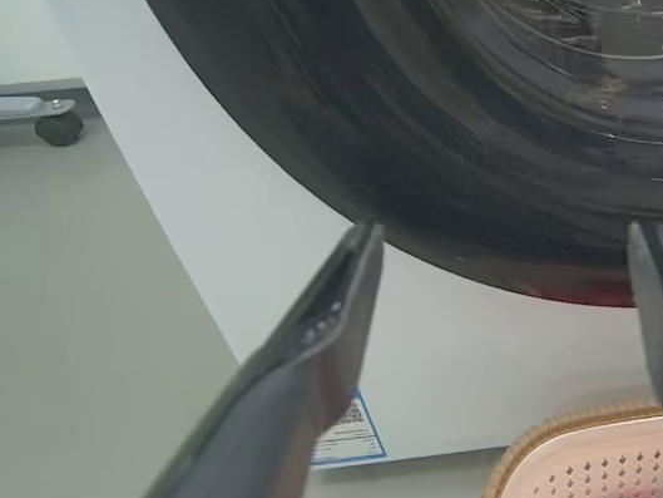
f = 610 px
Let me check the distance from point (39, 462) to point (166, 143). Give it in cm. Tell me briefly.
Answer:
Point (39, 462) and point (166, 143) sit about 47.3 cm from each other.
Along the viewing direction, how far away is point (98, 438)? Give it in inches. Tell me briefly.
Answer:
The z-distance from the camera to point (98, 438) is 27.3 in.
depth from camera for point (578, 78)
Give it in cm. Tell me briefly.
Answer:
From the lens, point (578, 78) is about 28.8 cm away.
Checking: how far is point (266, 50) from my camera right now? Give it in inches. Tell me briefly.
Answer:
The distance from the camera to point (266, 50) is 10.9 in.
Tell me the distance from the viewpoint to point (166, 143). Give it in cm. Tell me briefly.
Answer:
Seen from the camera, point (166, 143) lies at a depth of 34.9 cm.
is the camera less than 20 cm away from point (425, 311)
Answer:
No.
